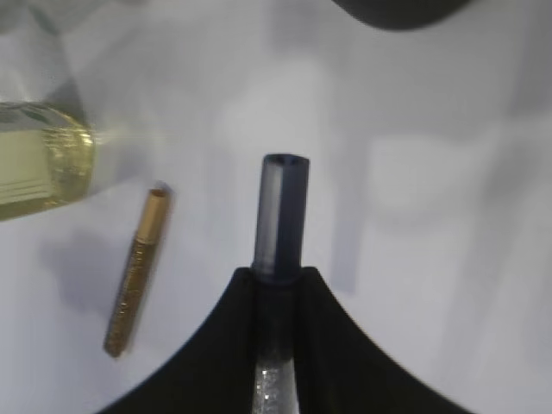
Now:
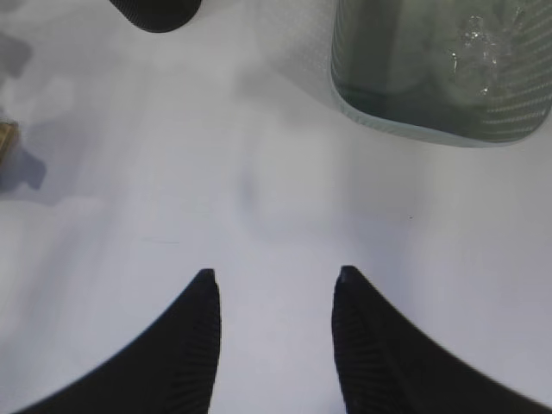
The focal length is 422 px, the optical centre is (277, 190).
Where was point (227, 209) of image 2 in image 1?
[524, 375]
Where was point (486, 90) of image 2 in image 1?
out of view
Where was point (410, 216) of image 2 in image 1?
out of view
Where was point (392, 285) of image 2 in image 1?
out of view
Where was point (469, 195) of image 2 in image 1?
out of view
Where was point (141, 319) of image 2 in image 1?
out of view
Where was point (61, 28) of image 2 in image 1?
[202, 18]
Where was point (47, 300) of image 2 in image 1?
out of view
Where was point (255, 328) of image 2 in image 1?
out of view
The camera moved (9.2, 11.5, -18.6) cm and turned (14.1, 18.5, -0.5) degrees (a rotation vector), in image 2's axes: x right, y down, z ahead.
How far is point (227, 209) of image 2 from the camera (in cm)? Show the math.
Match in image 1: (524, 375)
Lens distortion: small
Without the rotation = (524, 375) rotated by (-14.1, -18.5, 0.5) degrees = (384, 483)
Shift in y = 483 - 209 = 274 px
Pixels from centre = 483 - 190 = 293 px
Depth = (focal length * move down - pixels from centre * move ahead) / shift = (422 * 11.5 - 293 * (-18.6)) / 274 = (4853 - (-5449.8)) / 274 = 10302.8 / 274 = 37.6 cm
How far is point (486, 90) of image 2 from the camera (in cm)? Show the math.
Match in image 1: out of view, so can't triangulate
Depth by eye ~ 35.6 cm
